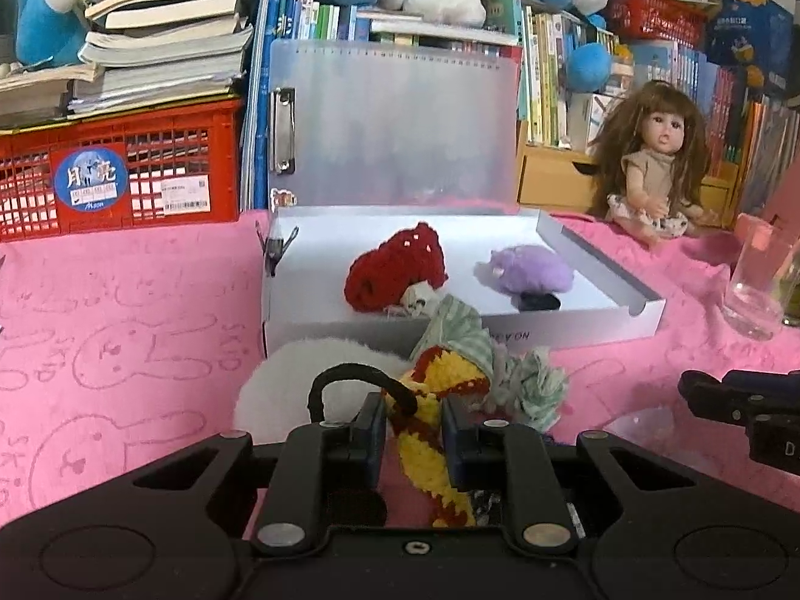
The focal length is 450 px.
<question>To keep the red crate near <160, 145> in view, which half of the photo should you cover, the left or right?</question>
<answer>right</answer>
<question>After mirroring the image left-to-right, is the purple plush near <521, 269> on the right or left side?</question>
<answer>left</answer>
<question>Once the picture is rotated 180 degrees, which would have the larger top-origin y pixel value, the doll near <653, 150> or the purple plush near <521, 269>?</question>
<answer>the doll</answer>
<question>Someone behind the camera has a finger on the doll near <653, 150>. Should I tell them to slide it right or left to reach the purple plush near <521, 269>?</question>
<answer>left</answer>
